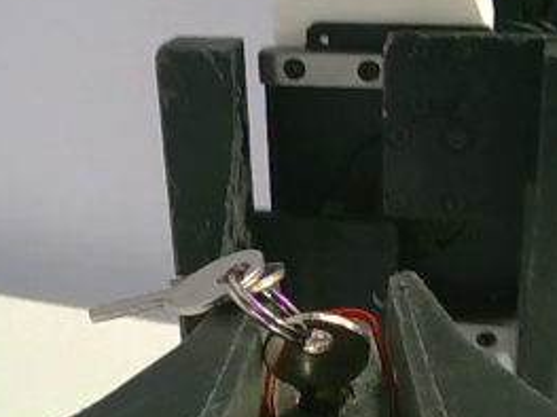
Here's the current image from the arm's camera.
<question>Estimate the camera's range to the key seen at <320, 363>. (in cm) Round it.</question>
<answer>11</answer>
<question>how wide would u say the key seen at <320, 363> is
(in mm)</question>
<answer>14</answer>
